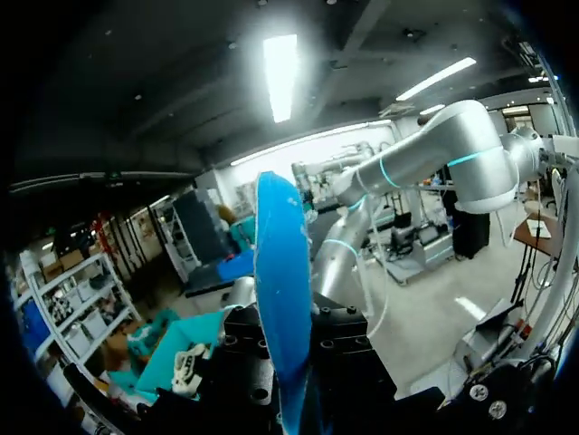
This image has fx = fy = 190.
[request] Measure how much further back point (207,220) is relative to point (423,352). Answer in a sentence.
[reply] Relative to the camera, point (207,220) is deeper than point (423,352) by 0.91 metres.
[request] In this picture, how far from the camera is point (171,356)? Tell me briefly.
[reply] Point (171,356) has a depth from the camera of 0.47 metres.
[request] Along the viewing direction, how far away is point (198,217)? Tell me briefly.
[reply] The scene depth at point (198,217) is 1.71 metres.
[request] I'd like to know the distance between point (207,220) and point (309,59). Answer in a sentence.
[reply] A string stretched from point (207,220) to point (309,59) would measure 2.45 metres.
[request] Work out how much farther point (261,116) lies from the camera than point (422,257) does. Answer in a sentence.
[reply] From the camera, point (261,116) is more distant than point (422,257) by 1.97 metres.
